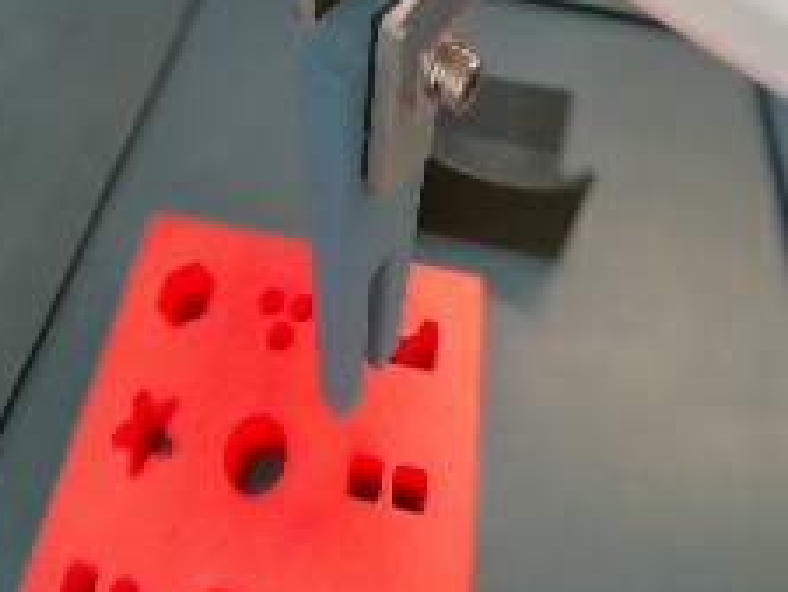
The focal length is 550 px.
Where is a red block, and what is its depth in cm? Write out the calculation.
Position in the image: (162, 520)
Edges: (73, 451), (475, 466)
Size in pixels = √((475 - 73)² + (466 - 451)²) = 402 px
Actual size ≈ 22.8 cm
Depth = focal length × actual size / size in pixels = 550 × 22.8 / 402 = 31.2 cm
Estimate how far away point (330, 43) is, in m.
0.124
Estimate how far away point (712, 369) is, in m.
0.372
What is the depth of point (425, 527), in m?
0.290
